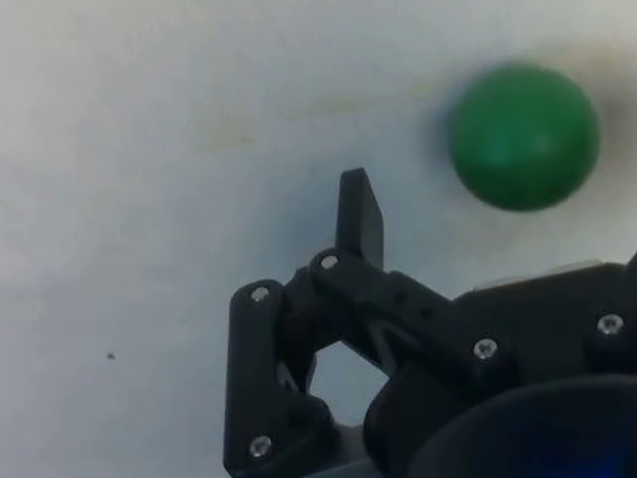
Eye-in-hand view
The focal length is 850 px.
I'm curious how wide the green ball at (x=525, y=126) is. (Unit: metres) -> 0.042 metres
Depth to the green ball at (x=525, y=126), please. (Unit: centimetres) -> 23.3 centimetres
